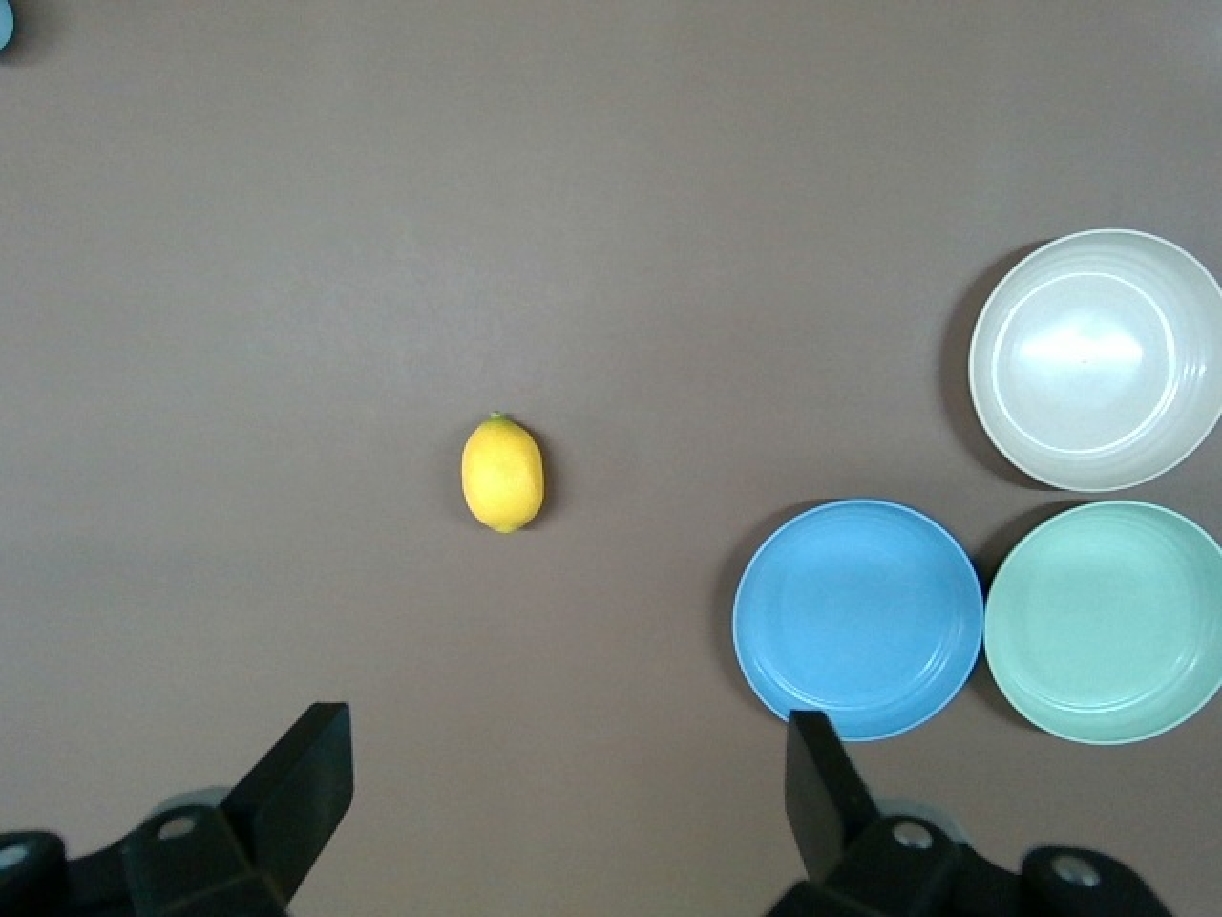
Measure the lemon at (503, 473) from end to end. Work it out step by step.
Real size ≈ 8.9 cm
Edge pixels: (503, 415), (503, 532)
Size in the image = 532 − 415 = 117 px
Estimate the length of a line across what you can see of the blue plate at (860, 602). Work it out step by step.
Real size ≈ 19.7 cm
Edge pixels: (744, 577), (976, 659)
Size in the image = √((976 − 744)² + (659 − 577)²) = 246 px
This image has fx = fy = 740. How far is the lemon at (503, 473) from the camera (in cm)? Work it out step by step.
Distance = focal length × real size ÷ size in the image = 740 × 8.9 ÷ 117 = 56.3 cm
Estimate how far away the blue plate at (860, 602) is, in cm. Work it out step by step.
Distance = focal length × real size ÷ size in the image = 740 × 19.7 ÷ 246 = 59.3 cm
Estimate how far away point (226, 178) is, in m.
0.594
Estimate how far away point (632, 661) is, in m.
0.621
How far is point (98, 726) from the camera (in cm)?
64.8
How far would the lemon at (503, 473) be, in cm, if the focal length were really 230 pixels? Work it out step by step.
Distance = focal length × real size ÷ size in the image = 230 × 8.9 ÷ 117 = 17.5 cm
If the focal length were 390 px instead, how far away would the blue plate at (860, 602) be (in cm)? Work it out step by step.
Distance = focal length × real size ÷ size in the image = 390 × 19.7 ÷ 246 = 31.2 cm
